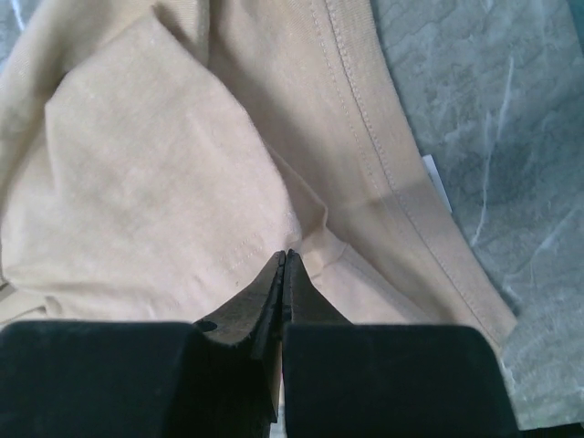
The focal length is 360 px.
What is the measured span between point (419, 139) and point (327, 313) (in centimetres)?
10.6

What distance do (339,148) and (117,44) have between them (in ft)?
0.34

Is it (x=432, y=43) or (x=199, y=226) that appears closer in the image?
(x=432, y=43)

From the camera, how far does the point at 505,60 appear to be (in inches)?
5.61

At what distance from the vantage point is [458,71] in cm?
14.8

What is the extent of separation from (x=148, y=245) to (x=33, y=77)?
96 mm

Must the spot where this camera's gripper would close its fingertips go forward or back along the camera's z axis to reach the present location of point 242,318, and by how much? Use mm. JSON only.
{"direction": "back", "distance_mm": 67}

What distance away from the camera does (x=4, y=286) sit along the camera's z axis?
247 millimetres

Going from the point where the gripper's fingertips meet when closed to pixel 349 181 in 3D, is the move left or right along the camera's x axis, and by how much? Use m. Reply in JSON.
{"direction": "right", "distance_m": 0.029}

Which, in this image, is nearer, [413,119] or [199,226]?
[413,119]

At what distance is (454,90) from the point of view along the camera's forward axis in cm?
15.1

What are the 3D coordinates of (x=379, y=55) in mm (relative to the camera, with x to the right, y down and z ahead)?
(34, -69, 152)

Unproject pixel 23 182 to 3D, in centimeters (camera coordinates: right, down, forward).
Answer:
(-14.6, -1.9, 18.8)

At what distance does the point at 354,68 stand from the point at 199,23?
0.07m

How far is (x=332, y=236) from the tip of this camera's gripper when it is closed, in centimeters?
3.4

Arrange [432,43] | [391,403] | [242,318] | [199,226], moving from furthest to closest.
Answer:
[199,226] → [432,43] → [242,318] → [391,403]

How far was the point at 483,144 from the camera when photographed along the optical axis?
15.5cm

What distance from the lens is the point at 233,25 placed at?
15.7 cm

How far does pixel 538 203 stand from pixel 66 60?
0.22 m

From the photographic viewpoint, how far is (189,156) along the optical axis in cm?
17.6

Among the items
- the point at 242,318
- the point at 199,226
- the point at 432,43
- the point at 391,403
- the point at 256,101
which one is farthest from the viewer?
the point at 199,226

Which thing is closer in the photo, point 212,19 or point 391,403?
point 391,403

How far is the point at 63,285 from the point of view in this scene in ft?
0.73

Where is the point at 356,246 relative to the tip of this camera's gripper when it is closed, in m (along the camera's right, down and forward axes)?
(0.035, -0.003, 0.037)

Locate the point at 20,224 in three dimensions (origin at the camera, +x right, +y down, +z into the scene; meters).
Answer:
(-0.154, 0.004, 0.196)

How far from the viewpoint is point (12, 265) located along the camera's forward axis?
0.21 m

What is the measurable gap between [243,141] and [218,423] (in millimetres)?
136
